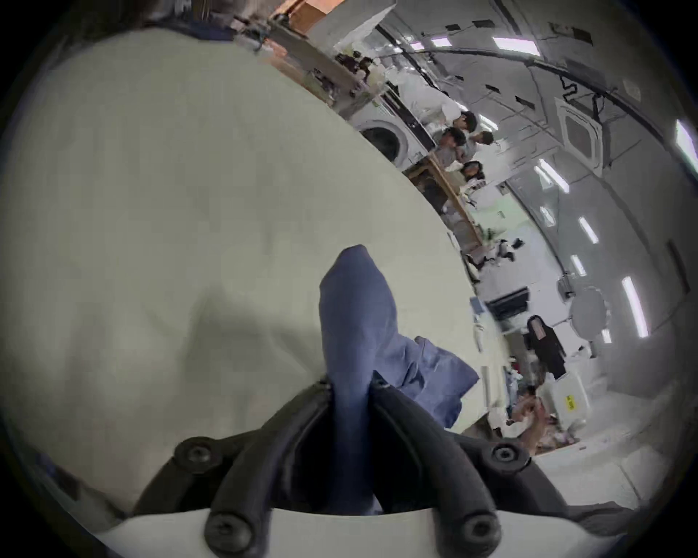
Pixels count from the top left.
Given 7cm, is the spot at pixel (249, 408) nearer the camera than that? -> no
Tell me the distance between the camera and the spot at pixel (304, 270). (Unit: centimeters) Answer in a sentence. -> The range from the camera to the spot at pixel (304, 270) is 24.1cm.
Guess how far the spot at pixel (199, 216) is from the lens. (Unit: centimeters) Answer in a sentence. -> The estimated depth of the spot at pixel (199, 216) from the camera is 16.2cm.
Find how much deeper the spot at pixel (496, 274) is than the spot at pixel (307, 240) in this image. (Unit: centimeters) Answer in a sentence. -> With the spot at pixel (307, 240) set to zero depth, the spot at pixel (496, 274) sits at 383.9cm.
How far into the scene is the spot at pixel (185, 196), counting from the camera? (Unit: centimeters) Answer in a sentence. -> The z-distance from the camera to the spot at pixel (185, 196) is 15.5cm.
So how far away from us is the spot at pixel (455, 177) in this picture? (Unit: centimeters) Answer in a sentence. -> In camera coordinates, the spot at pixel (455, 177) has a depth of 182.1cm.
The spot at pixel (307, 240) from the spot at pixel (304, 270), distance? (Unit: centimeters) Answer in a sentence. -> The real-world distance between the spot at pixel (307, 240) and the spot at pixel (304, 270) is approximately 4.7cm.
